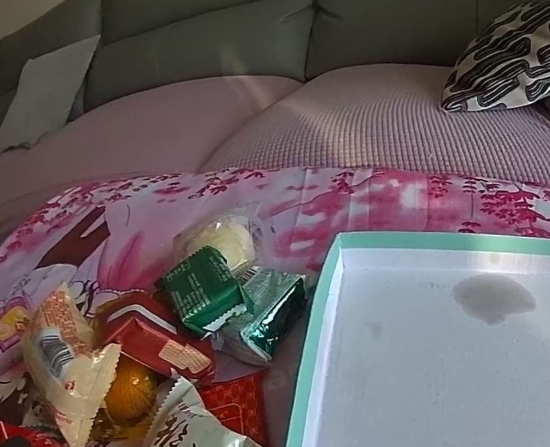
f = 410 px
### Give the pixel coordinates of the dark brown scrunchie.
I can't tell, because I don't see any dark brown scrunchie.

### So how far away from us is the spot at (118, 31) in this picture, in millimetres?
Approximately 1210 mm.

